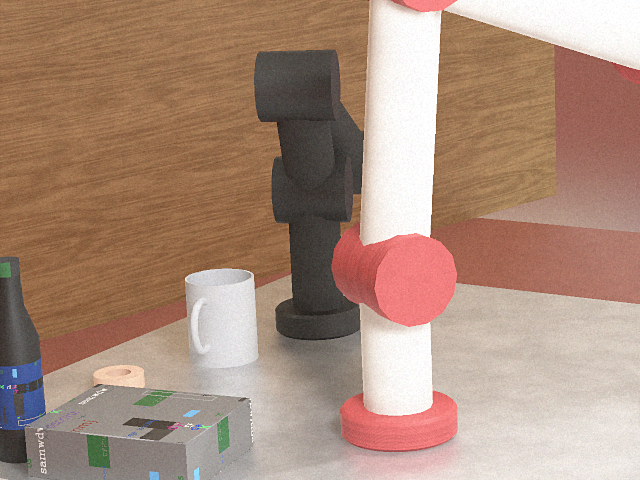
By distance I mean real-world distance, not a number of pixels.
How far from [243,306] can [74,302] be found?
137.43 inches

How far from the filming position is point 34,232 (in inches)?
222.33

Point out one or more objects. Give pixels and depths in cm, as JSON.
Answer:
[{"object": "box", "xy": [139, 435], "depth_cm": 195.2}]

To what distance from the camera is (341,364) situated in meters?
2.37

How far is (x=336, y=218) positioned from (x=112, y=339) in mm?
3315

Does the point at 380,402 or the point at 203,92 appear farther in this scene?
the point at 203,92

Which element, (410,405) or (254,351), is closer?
(410,405)

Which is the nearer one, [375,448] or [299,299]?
[375,448]

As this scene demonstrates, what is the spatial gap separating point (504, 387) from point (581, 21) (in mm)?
486

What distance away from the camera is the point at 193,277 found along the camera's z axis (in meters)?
2.42

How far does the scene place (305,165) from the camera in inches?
95.33

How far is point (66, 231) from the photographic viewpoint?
225.78 inches

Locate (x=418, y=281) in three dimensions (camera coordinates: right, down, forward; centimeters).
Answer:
(10.9, 4.6, 200.5)

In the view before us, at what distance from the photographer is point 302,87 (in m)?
2.33

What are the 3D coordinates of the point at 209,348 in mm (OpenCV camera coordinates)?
(-145, 142, 2373)

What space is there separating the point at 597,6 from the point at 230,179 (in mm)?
4222

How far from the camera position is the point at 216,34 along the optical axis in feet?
19.92

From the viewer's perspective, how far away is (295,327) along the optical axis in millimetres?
2486
